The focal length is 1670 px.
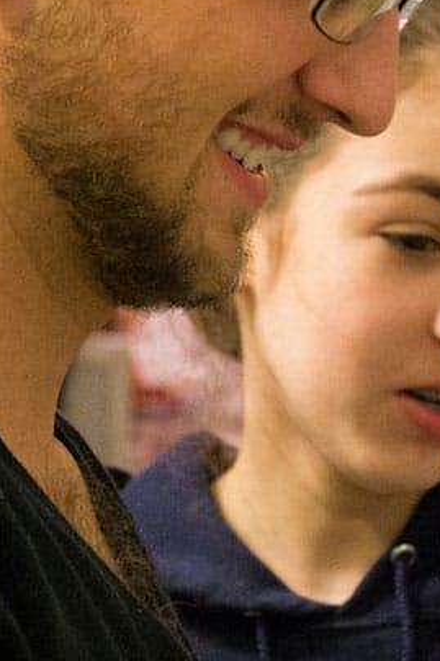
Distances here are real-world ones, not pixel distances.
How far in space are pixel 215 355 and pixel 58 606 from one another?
2.58 feet

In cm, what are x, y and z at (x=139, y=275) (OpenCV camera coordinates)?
(-4, -3, 82)

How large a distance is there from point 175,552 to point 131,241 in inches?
22.6

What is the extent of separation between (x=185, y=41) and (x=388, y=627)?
626mm

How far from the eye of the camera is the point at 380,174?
1.23 metres

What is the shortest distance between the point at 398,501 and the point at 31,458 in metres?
0.50

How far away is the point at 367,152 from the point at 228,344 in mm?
248

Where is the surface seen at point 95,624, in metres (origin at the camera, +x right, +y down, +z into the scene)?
(-0.05, 0.13, 0.74)

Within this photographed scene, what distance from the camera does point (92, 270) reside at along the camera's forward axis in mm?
828

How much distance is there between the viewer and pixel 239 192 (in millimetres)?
840

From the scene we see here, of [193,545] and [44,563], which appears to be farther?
[193,545]

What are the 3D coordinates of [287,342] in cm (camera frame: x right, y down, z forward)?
(5, 1, 126)

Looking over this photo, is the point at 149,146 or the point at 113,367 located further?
the point at 113,367

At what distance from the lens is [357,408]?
4.06 feet

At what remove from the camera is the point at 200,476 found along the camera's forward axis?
1392mm

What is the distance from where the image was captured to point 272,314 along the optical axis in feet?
4.20

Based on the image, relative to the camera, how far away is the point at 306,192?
1268mm

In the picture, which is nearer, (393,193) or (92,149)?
(92,149)

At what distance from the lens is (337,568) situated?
1306mm

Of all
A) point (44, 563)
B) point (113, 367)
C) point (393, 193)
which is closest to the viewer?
point (44, 563)

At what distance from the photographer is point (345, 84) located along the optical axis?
0.85m

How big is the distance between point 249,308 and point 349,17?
52cm

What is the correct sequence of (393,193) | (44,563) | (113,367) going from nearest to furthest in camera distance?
(44,563), (393,193), (113,367)
